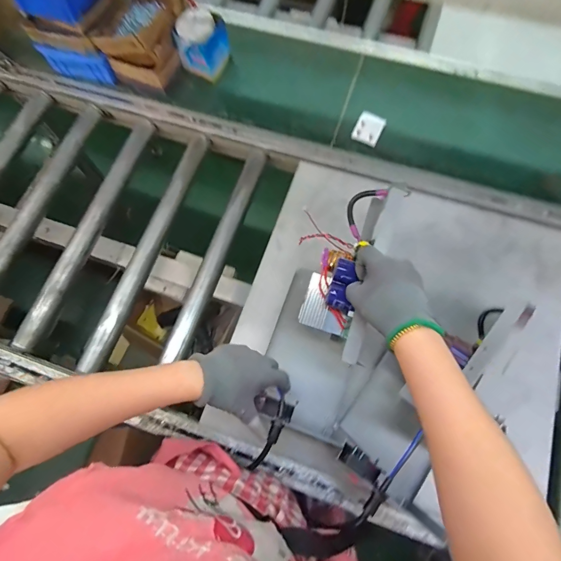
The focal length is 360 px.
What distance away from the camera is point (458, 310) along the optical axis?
2.150 feet

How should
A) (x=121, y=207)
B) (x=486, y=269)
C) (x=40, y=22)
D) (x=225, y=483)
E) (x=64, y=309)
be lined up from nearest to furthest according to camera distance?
1. (x=225, y=483)
2. (x=486, y=269)
3. (x=40, y=22)
4. (x=64, y=309)
5. (x=121, y=207)

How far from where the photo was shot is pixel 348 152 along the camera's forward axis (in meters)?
0.816

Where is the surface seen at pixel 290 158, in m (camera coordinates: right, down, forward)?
(0.023, -0.293, 0.862)

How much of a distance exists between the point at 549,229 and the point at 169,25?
95.1cm

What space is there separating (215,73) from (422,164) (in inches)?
21.05

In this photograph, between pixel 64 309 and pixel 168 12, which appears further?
pixel 64 309

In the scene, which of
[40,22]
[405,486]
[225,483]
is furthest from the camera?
[40,22]

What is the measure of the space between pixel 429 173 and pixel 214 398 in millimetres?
674

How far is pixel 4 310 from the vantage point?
1253 millimetres

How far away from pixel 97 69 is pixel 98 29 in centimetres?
9.1

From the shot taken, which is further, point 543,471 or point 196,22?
point 196,22

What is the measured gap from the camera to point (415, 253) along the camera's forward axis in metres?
0.701

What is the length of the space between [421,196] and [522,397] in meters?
0.431

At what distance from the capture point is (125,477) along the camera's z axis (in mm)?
300

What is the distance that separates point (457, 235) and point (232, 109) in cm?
56.8

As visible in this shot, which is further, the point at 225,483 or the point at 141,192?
the point at 141,192

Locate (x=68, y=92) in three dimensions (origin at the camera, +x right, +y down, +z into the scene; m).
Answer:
(-0.550, -0.486, 0.928)

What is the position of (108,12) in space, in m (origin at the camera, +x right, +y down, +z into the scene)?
(-0.393, -0.612, 0.817)

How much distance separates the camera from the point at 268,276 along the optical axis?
27.99 inches

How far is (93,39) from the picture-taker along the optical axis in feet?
2.545

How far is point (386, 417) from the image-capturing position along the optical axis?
0.625 metres

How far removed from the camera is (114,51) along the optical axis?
0.794 meters
